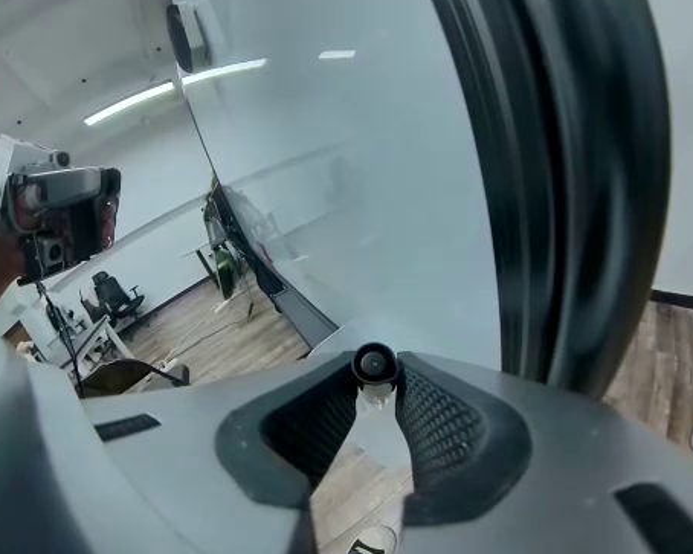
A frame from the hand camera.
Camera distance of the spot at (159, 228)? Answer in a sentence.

It's about 3.39 m away.

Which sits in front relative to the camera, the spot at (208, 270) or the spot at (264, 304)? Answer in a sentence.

It looks like the spot at (264, 304) is nearer.

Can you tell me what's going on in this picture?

A gripper with dark textured pads is held close to a large glossy pale surface with a black edge, while an office-like room with white walls and strip lights appears tilted on the left.

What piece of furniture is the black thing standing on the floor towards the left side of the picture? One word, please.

Chair

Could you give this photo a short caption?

A tilted wide-angle view past a gripper's jaws into a bright room with a wooden floor.

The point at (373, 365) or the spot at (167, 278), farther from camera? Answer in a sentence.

It's the spot at (167, 278).

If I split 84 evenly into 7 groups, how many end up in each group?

12 in each

